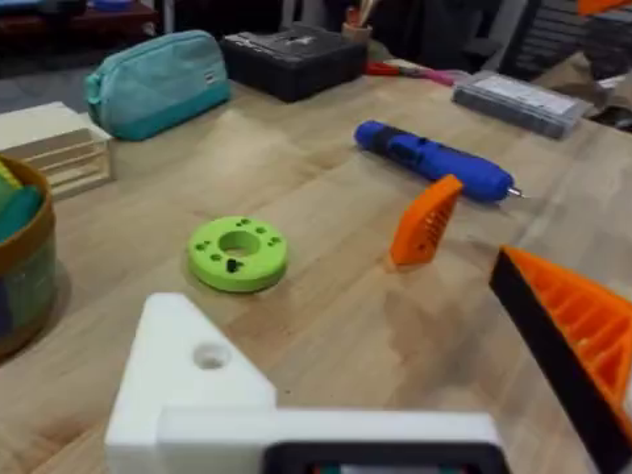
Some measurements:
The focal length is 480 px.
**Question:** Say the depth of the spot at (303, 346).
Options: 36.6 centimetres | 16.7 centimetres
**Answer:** 36.6 centimetres

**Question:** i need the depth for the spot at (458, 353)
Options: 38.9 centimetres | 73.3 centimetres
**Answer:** 38.9 centimetres

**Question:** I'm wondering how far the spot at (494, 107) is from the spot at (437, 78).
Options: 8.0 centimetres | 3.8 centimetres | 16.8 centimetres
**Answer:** 16.8 centimetres

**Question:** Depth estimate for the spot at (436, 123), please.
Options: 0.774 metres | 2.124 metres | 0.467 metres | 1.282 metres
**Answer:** 0.774 metres

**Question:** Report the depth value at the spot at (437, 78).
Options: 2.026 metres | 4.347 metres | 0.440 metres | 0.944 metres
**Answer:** 0.944 metres

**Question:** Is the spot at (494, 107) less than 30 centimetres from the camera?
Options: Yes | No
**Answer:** No

